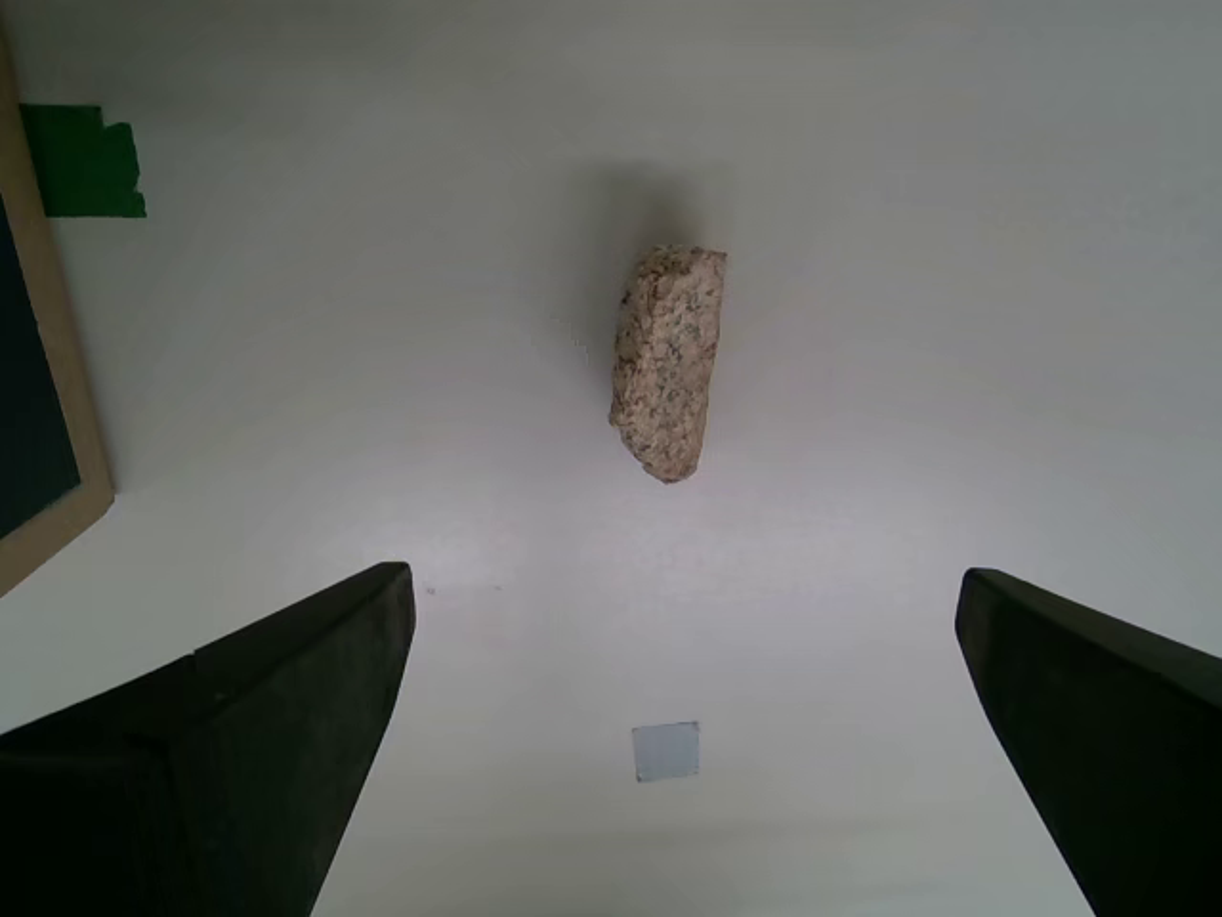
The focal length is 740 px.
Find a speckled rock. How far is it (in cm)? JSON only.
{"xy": [673, 304], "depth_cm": 17.5}
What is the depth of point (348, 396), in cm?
21.1
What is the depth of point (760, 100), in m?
0.20
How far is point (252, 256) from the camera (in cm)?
19.5
